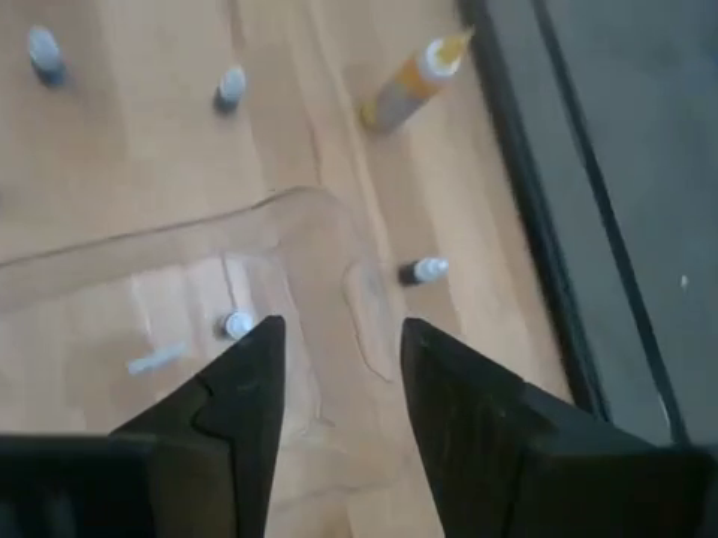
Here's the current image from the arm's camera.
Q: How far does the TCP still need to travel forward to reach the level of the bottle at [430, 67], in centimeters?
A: Measured along the approach axis, the fingertips are short of the bottle at [430, 67] by 28 centimeters.
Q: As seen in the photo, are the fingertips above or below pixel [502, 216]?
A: In the photo, the fingertips are below pixel [502, 216].
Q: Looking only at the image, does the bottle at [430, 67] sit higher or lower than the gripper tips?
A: The bottle at [430, 67] is higher in the image.
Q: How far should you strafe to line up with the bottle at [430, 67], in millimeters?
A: The left/right displacement of the bottle at [430, 67] relative to the tool tip is 81 millimeters to the right.
